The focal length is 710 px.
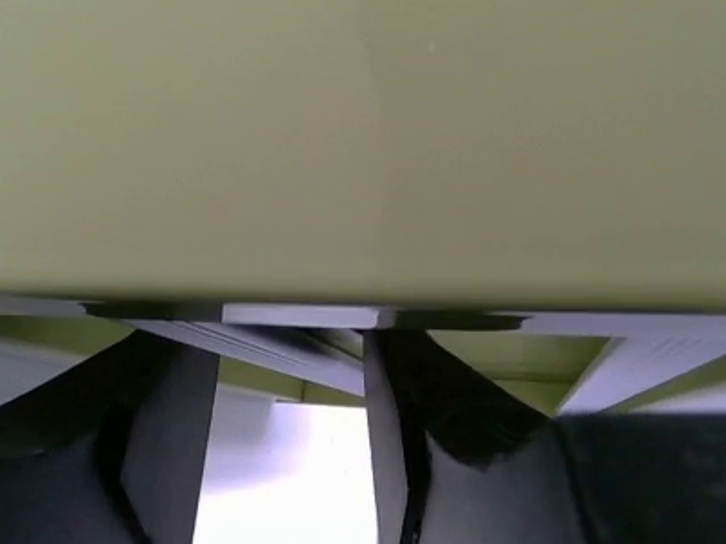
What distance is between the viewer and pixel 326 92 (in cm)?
6.6

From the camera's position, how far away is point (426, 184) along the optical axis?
0.064 metres

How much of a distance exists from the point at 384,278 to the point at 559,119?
0.068 feet

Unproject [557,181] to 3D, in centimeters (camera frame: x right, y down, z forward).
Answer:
(1.7, -0.8, 6.2)

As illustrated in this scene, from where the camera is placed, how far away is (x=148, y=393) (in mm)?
100

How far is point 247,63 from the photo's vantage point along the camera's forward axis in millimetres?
67

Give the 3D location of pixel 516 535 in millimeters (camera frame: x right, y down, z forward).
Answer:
(11, 19, 54)

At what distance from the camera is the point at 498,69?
64 mm

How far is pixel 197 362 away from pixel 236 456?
0.584 feet

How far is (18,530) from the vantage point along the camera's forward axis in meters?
0.060

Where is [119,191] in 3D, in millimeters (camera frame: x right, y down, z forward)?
(-24, -8, 68)

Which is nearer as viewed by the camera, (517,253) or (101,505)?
(517,253)

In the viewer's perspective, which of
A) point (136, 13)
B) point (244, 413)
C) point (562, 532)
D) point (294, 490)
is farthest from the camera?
point (294, 490)

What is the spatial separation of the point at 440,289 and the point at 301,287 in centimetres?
1.2

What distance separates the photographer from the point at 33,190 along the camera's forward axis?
6.9 centimetres

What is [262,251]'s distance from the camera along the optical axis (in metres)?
0.065

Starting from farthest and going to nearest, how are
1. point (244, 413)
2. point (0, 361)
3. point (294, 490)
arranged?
point (294, 490)
point (244, 413)
point (0, 361)

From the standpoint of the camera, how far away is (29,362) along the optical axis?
0.514 feet

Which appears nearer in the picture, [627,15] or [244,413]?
[627,15]

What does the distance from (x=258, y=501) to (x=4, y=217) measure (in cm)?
27.5
